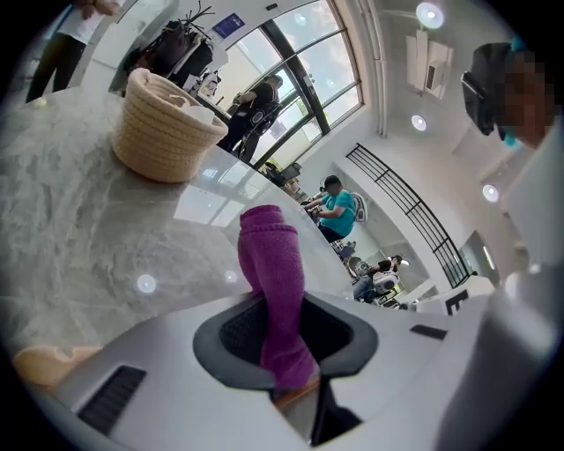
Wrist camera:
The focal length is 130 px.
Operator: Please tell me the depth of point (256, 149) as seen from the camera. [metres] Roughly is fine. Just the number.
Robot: 3.3
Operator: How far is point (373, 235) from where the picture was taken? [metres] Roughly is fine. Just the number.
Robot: 5.6
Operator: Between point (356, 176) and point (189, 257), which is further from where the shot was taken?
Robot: point (356, 176)
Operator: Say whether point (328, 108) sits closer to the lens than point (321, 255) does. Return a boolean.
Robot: False
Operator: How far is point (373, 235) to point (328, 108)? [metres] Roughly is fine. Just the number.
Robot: 5.6
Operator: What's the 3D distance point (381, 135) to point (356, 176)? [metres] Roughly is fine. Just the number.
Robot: 2.4
